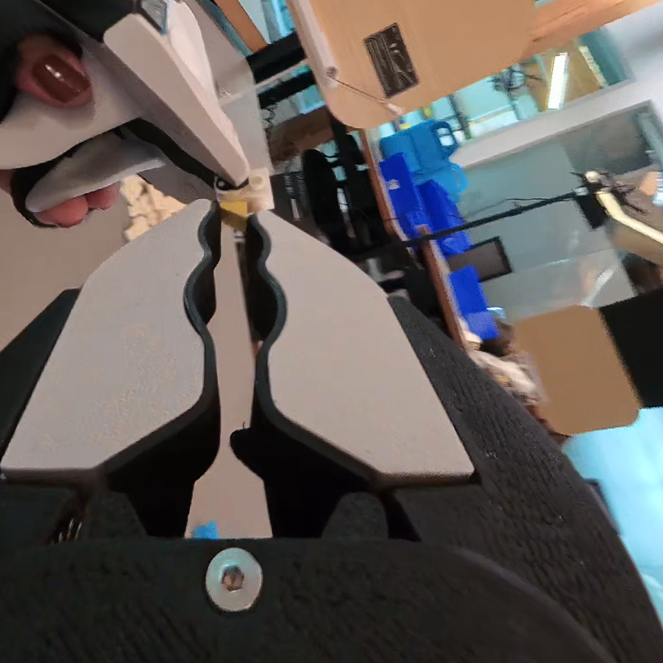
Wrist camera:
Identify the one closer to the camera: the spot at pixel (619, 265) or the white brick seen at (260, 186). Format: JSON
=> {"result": "white brick seen at (260, 186)"}
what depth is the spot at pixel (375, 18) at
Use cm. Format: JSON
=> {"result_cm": 48.1}
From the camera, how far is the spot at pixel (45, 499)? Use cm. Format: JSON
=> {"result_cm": 6.0}
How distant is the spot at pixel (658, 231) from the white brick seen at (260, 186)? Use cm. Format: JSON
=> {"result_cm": 177.0}
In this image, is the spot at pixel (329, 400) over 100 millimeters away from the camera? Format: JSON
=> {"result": false}
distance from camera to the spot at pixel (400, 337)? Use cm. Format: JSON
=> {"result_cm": 9.0}
